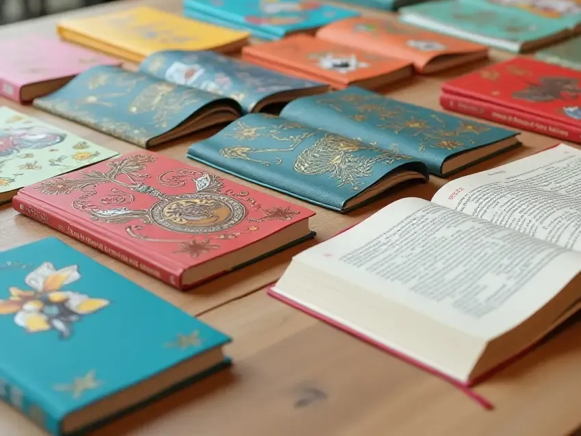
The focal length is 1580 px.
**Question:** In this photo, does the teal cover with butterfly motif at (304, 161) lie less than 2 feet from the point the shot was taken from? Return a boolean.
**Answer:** false

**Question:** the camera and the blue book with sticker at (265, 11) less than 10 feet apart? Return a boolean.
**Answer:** true

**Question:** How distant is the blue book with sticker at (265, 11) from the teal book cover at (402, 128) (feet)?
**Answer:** 1.4 feet

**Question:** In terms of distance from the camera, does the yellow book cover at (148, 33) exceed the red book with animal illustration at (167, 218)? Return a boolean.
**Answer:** true

